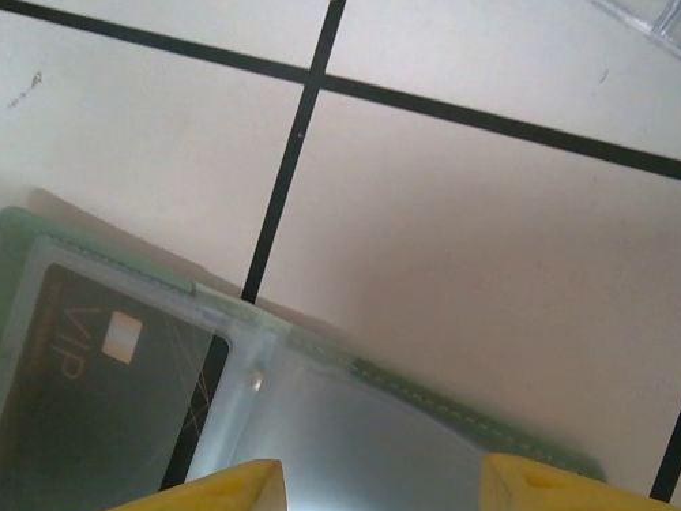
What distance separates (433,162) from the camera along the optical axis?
0.397ft

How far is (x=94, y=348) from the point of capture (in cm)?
13.6

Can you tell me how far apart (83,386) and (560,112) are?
0.426 feet

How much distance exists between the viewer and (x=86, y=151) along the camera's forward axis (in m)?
0.15

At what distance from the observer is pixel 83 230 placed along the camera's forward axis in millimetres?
147

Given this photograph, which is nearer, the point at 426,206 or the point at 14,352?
the point at 426,206

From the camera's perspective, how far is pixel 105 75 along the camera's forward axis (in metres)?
0.15

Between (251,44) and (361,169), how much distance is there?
0.140 ft

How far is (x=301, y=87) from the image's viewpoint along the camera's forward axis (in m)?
0.13

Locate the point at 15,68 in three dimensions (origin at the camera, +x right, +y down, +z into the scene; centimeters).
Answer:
(-9.0, -5.2, 15.7)

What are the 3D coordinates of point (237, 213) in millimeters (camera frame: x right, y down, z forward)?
(-25, -10, 134)

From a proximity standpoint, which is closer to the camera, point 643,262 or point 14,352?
point 643,262

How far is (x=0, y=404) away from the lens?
0.486 ft

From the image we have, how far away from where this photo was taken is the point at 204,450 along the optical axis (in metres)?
0.13

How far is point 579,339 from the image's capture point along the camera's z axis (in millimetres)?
110

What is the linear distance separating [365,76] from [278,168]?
29mm

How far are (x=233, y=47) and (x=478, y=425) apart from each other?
107 mm

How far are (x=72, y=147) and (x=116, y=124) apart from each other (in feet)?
0.05

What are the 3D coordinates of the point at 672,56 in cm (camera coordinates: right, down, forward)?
(6.8, -4.1, 10.8)

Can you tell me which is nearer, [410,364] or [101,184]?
[410,364]

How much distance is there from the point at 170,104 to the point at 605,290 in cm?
11.3
